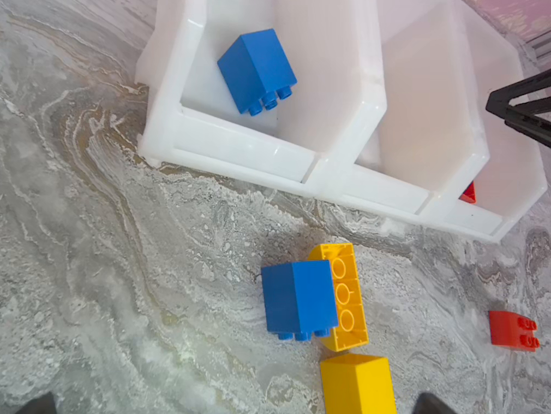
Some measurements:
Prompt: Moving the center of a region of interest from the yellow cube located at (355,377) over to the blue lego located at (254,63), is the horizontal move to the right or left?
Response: left

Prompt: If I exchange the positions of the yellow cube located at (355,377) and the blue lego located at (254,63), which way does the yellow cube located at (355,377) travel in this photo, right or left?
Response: left

